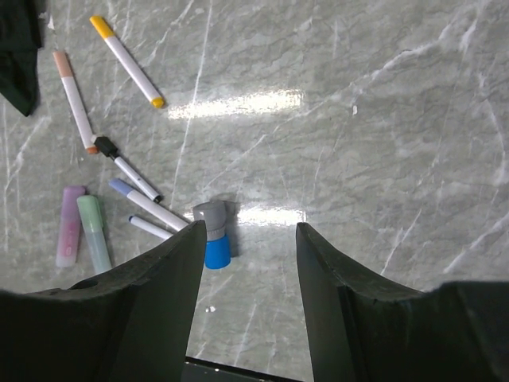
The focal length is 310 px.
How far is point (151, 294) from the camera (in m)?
0.08
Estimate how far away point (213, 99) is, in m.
0.31
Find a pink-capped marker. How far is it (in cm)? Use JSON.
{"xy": [75, 99], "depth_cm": 36.5}
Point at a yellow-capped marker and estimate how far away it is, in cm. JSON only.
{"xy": [126, 62], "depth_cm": 32.6}
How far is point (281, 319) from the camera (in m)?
0.33
